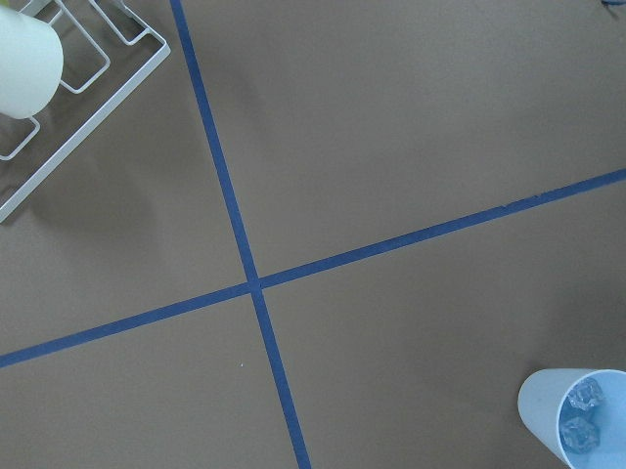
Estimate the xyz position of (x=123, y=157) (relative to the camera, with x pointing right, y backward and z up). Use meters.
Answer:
(-0.173, -0.416, 0.073)

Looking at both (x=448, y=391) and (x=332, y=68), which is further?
(x=332, y=68)

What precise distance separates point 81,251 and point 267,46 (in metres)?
0.26

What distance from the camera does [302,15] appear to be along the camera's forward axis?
438 mm

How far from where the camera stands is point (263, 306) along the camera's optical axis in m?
0.40

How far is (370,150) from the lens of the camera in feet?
1.37

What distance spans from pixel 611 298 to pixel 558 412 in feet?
0.50

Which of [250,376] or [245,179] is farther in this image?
[245,179]

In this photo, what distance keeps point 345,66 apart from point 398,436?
1.095 feet

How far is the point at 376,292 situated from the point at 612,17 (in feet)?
1.17

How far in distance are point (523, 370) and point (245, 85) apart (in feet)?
1.17

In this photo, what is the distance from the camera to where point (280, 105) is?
0.42 meters

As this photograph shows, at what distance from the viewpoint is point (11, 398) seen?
384mm

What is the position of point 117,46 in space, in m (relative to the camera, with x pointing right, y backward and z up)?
(-0.184, -0.426, 0.179)

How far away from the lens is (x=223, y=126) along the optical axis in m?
0.42

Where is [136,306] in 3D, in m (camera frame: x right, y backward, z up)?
(-0.154, -0.396, -0.060)

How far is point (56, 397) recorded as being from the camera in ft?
1.26

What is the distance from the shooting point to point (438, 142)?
418 mm

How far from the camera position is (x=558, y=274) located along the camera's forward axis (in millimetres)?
400

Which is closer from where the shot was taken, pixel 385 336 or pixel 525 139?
pixel 385 336

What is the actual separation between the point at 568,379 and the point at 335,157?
254 millimetres
